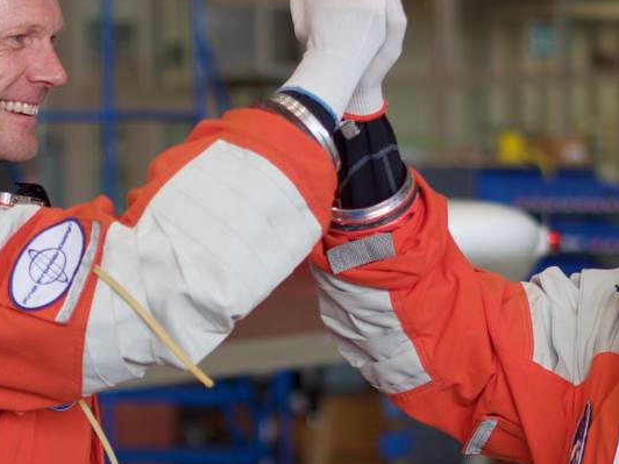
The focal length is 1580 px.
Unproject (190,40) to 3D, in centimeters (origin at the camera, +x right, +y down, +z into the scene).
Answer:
(-76, -122, 1024)

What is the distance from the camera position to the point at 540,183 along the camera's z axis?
710 cm

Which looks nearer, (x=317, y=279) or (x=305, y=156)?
(x=305, y=156)

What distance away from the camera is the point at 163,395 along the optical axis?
6.99m

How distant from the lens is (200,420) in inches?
307

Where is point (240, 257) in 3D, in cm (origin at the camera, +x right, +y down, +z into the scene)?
(-6, 2, 132)

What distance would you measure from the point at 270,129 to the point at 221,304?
6.3 inches

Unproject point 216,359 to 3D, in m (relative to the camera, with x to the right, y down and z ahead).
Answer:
(-0.21, 0.29, 3.61)

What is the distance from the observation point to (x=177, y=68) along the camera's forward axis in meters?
10.4

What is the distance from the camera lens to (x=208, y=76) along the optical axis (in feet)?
24.3

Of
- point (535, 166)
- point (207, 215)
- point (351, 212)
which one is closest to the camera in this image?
point (207, 215)

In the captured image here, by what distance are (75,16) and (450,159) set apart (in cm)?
425

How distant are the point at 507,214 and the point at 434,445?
267 centimetres

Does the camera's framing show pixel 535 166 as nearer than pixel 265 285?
No

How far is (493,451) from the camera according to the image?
5.91 feet

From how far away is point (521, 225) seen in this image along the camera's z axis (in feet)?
13.1

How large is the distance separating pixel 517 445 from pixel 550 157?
22.2ft

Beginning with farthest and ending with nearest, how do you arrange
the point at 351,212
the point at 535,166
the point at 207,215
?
the point at 535,166 → the point at 351,212 → the point at 207,215

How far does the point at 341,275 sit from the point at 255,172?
1.09ft

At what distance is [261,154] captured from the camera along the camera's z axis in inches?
53.1

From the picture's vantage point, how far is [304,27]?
1539 mm

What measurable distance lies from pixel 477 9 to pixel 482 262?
5786 mm

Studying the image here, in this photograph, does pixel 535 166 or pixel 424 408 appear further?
pixel 535 166
